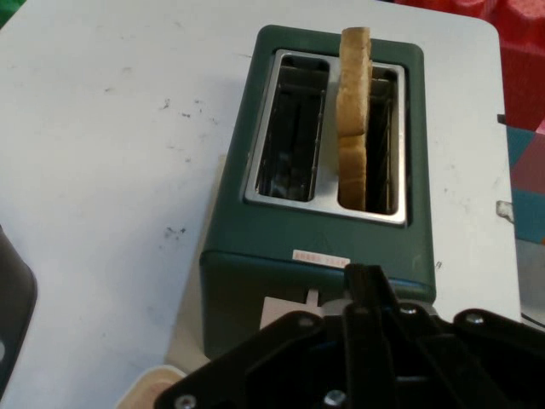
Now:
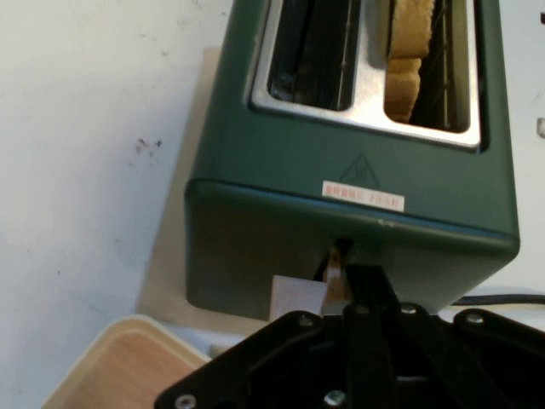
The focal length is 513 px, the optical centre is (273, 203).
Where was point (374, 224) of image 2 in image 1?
[330, 279]
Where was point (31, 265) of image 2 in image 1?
[82, 329]
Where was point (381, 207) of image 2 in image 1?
[334, 266]
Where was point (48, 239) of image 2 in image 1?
[95, 309]
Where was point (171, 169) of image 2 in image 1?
[192, 250]
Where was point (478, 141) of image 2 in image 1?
[403, 220]
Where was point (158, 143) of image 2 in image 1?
[183, 230]
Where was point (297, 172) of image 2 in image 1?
[276, 244]
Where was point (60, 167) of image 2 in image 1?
[106, 251]
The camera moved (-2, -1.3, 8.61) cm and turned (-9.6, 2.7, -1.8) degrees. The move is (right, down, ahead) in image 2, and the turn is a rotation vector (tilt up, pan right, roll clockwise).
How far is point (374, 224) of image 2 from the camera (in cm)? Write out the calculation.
Match in image 1: (330, 279)
Lens distortion: small
Corrected for the turn = (330, 279) rotated by (9.6, -2.7, 1.8) degrees = (304, 194)
Shift in x = 304 - 374 = -70 px
Pixels from centre = 304 - 273 = 31 px
Depth = (focal length * move right - pixels from centre * move ahead) / shift = (513 * (-2) - 31 * 8.61) / (-70) = (-1026 - 266.91) / (-70) = -1292.91 / (-70) = 18.5 cm
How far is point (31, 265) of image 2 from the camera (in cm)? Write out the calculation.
Match in image 1: (82, 329)
Lens distortion: small
Corrected for the turn = (82, 329) rotated by (9.6, -2.7, 1.8) degrees = (57, 236)
Shift in y = 236 - 265 = -29 px
Pixels from centre = 236 - 203 = 33 px
Depth = (focal length * move down - pixels from centre * move ahead) / shift = (513 * (-1.3) - 33 * 8.61) / (-29) = (-666.9 - 284.13) / (-29) = -951.03 / (-29) = 32.8 cm
